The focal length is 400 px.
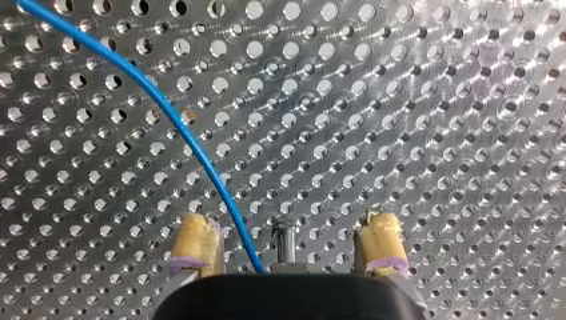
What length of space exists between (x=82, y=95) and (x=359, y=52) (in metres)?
0.16

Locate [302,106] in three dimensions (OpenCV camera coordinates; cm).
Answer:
(1.1, -3.9, 23.9)

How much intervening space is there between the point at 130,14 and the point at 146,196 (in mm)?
110

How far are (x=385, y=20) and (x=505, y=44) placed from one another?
0.07 metres

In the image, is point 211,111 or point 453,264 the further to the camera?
point 453,264

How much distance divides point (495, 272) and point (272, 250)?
16.4cm

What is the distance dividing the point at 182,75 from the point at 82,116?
67 millimetres

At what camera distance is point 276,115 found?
0.24 m

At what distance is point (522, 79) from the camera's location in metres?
0.23

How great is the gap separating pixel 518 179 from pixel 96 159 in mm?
269

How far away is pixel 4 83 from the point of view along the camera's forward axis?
0.749 feet

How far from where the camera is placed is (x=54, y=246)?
10.72 inches

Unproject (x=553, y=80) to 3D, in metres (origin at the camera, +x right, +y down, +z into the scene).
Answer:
(0.157, -0.053, 0.235)

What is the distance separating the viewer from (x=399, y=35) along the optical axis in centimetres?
22.2

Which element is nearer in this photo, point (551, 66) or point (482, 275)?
point (551, 66)

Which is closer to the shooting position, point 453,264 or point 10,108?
point 10,108

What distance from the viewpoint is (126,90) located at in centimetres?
23.1

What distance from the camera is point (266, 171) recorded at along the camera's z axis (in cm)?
25.6

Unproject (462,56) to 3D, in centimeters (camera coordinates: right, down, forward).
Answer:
(10.1, -6.5, 22.9)

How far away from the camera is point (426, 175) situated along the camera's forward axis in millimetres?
260

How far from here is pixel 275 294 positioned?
3.33 inches
